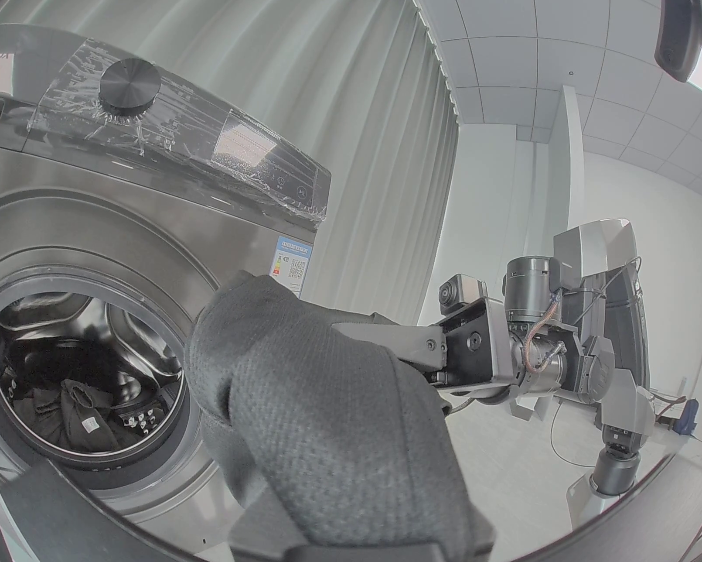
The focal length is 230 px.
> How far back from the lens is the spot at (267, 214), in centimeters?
I'd estimate 26.9 centimeters.
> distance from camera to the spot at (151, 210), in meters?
0.167 meters or so.
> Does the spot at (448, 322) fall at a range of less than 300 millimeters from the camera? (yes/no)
Yes
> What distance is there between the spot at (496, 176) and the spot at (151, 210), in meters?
Roughly 2.939 meters.
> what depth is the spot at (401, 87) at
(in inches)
44.0 inches or so.
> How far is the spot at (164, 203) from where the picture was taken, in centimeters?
Roughly 17.4 centimeters from the viewpoint.
